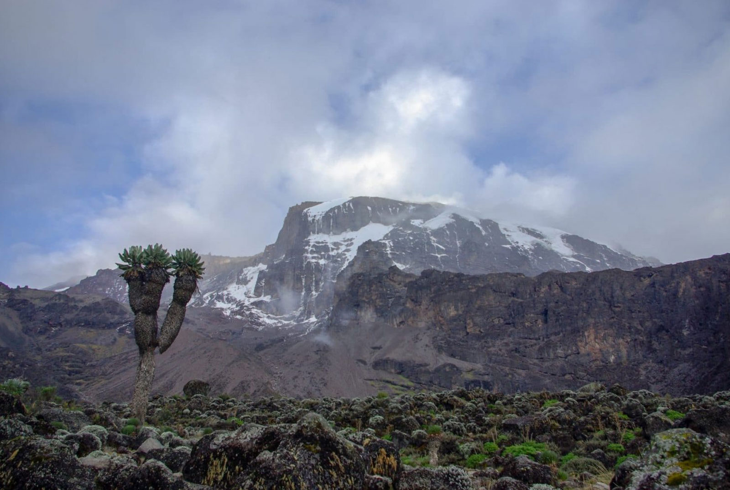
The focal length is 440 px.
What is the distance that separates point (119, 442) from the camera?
1277 centimetres

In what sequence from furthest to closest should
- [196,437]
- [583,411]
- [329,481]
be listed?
[583,411] → [196,437] → [329,481]

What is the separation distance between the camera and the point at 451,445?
52.5 feet

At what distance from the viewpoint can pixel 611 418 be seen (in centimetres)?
1858

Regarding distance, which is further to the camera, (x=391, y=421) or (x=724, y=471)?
(x=391, y=421)

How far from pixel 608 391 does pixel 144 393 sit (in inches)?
1316

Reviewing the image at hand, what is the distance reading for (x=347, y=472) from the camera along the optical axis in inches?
219

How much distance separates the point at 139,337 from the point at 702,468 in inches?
1229

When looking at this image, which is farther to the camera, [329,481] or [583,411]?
[583,411]

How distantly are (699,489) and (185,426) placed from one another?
2922 cm

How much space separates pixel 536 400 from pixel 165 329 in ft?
85.5

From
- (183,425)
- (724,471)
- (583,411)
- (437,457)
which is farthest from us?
(183,425)

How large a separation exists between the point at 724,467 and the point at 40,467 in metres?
7.05

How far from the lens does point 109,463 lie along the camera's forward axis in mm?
6270

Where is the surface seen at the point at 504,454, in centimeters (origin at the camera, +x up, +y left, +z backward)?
(-666, -445, -1407)

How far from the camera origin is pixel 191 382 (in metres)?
53.1

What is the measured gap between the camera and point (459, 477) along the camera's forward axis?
6.62m

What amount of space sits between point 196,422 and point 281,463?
91.8ft

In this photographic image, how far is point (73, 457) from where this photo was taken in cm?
536

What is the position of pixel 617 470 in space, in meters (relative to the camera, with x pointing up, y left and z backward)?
(-2.85, -3.20, -5.61)

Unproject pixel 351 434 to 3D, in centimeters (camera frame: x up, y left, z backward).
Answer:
(-369, 26, -863)

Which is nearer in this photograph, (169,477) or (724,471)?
(724,471)

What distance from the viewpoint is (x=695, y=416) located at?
404 inches
